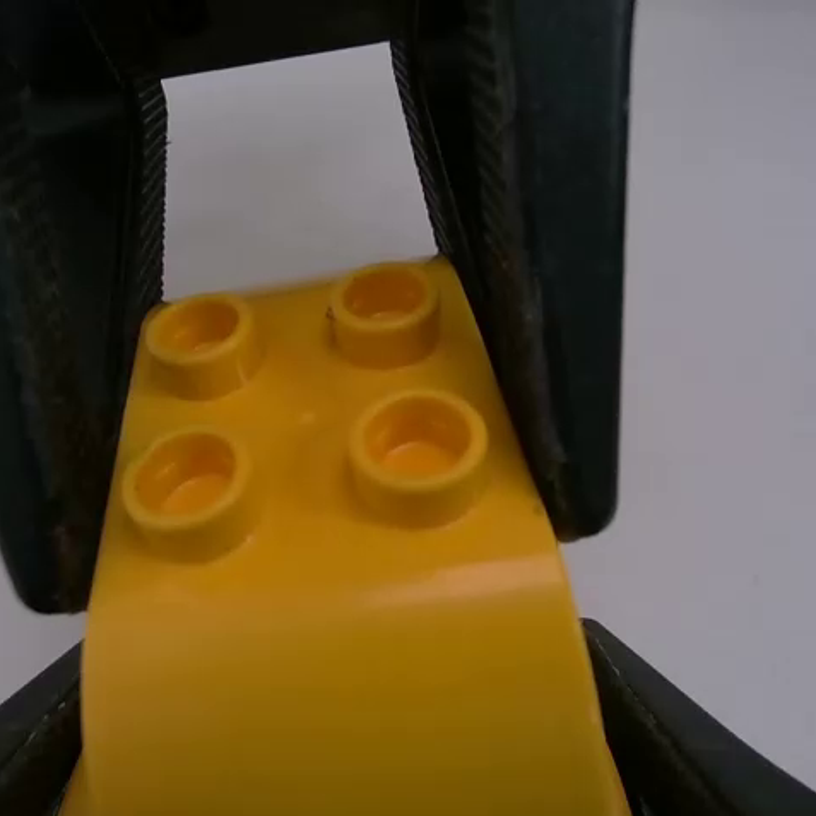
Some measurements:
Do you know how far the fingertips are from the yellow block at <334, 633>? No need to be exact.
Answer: About 2 inches.
